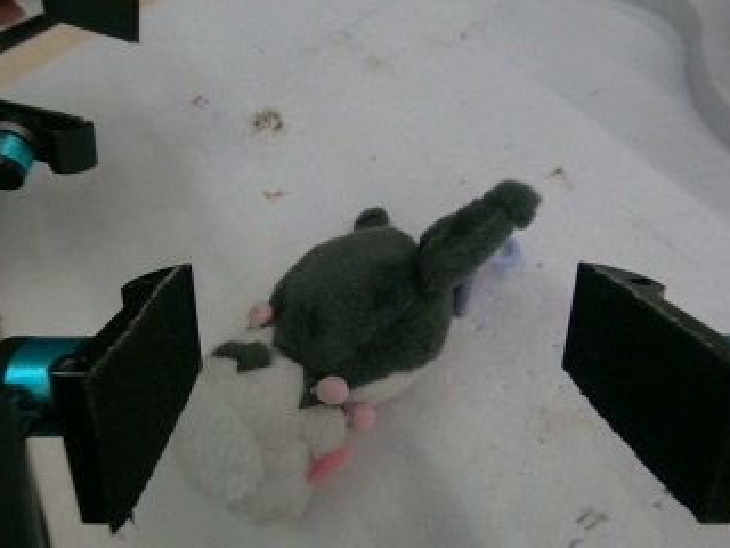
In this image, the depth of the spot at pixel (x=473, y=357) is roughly 19.4 centimeters.
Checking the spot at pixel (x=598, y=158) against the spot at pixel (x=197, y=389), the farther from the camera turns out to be the spot at pixel (x=598, y=158).
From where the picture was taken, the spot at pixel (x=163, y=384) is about 8.0 centimeters away.
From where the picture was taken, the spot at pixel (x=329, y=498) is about 17.3 centimeters away.
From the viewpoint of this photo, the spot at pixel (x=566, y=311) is 19.9 centimeters away.
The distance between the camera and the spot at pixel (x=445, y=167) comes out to 24.4 centimeters.
